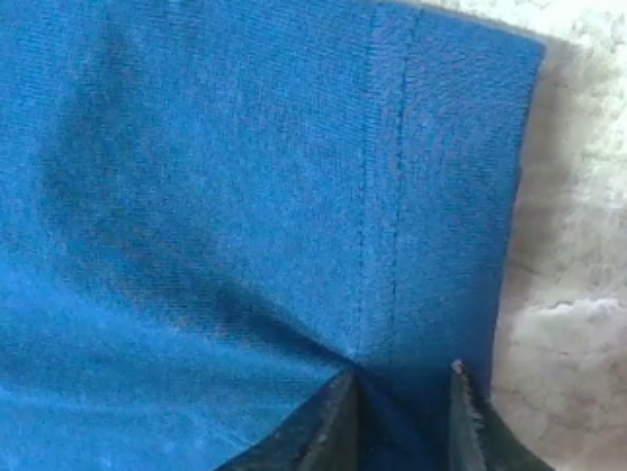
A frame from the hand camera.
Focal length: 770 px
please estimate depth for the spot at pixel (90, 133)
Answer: 14.5cm
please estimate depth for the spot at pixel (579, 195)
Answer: 12.8cm
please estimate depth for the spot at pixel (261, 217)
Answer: 14.5cm
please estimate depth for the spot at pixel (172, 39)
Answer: 13.5cm
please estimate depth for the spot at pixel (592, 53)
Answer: 11.9cm
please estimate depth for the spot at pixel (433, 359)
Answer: 14.6cm
